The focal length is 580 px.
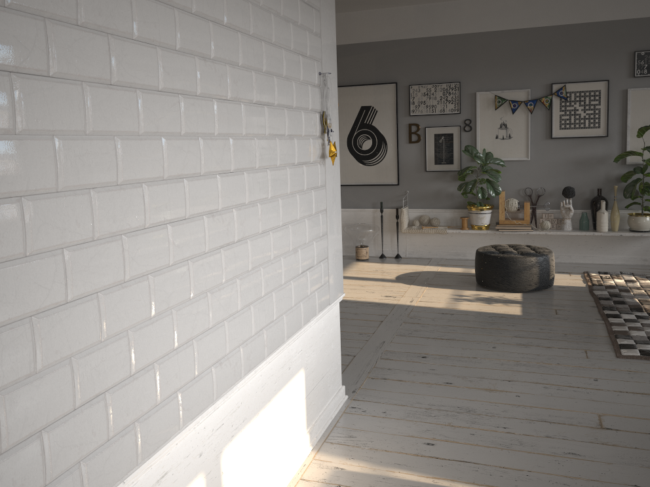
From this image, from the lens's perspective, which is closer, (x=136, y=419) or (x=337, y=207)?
(x=136, y=419)

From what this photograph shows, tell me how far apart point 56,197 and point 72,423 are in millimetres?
493

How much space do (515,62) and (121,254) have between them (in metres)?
5.97

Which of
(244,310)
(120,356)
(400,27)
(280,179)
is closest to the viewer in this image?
(120,356)

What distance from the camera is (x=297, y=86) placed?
2453mm

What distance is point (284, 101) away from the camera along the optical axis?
2.32 m

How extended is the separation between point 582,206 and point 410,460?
4.72m

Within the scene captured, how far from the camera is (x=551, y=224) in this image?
6450 millimetres

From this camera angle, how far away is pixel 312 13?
2592mm

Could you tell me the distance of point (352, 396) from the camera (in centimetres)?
328

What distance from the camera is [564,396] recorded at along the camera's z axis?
3201 mm

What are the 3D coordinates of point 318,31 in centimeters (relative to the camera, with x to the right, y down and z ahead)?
(-3, -100, 268)

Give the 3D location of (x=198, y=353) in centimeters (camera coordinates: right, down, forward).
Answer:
(-38, 33, 177)

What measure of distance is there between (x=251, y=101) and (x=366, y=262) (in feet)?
16.2

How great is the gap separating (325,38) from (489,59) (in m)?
4.25

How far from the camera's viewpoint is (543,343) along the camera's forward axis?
401 cm

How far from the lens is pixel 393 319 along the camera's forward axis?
467 centimetres

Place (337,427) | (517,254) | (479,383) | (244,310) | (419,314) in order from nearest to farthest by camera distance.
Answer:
(244,310) → (337,427) → (479,383) → (419,314) → (517,254)

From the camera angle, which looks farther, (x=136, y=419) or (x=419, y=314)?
(x=419, y=314)

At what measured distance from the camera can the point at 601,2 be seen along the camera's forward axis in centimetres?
599

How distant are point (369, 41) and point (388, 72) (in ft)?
1.46

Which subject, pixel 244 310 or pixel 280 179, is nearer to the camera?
pixel 244 310

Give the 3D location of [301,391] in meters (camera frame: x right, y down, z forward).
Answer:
(-0.10, 0.67, 2.67)
